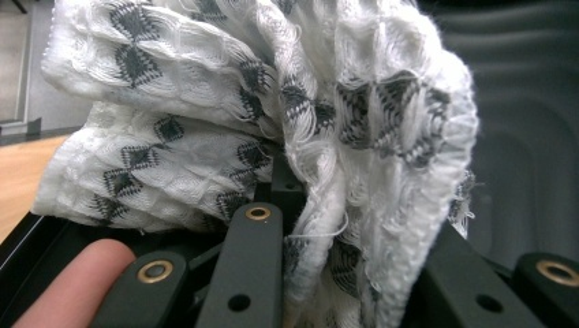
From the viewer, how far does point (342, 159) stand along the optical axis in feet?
0.27

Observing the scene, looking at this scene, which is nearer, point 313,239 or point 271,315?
point 271,315

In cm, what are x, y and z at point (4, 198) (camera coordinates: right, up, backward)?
(-26.2, -3.2, -27.1)

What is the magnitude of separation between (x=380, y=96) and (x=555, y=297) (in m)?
0.05

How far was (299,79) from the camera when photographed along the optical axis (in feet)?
0.27

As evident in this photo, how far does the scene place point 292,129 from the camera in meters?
0.08

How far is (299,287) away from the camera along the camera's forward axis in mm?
80

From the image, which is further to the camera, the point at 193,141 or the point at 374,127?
the point at 193,141

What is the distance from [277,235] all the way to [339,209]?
0.064 ft

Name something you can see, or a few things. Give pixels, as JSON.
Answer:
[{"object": "cloth", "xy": [287, 123]}]

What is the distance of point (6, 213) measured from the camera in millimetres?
260

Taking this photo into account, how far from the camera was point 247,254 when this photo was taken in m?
0.06

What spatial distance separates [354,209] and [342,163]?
0.51 inches

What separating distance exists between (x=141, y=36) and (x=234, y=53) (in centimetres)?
2.8

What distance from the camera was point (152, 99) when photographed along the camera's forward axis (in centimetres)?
9.4

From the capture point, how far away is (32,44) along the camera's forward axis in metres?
1.92

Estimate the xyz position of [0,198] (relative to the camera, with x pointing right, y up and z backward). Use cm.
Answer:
(-26.5, -3.2, -27.1)

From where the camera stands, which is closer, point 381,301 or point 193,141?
point 381,301
